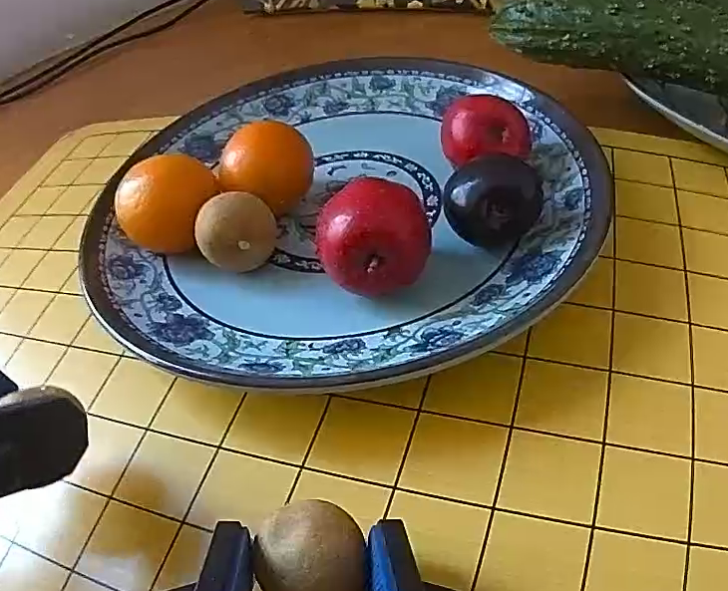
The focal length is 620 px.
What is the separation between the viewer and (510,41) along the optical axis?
232 millimetres

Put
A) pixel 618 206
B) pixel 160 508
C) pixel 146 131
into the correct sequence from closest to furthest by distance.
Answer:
1. pixel 160 508
2. pixel 618 206
3. pixel 146 131

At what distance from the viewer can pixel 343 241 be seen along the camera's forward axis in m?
0.157

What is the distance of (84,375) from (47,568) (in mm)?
64

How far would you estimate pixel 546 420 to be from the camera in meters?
0.143

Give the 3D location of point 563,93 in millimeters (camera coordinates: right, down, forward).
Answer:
(92, -95, 262)

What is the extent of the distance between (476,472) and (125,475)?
0.090m

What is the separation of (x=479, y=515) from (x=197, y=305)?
0.101 metres

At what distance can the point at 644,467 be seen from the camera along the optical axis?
0.130 m

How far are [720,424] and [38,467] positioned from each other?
16.0cm

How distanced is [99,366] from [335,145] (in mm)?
121

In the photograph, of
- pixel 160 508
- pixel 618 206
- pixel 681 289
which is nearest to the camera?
pixel 160 508

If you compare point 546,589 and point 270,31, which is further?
point 270,31

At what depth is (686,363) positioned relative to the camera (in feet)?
0.489

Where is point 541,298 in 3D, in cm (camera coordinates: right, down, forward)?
(4.3, 0.0, 14.6)

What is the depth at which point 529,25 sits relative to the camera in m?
0.222

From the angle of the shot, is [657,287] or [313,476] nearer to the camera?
[313,476]

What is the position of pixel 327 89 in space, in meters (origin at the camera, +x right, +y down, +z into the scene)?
(-0.014, -0.090, 0.255)

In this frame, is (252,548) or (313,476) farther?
(313,476)

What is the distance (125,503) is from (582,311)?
13.4 centimetres

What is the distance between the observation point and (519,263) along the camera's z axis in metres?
0.171

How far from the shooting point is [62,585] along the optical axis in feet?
0.412

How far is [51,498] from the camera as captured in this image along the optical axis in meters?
0.144
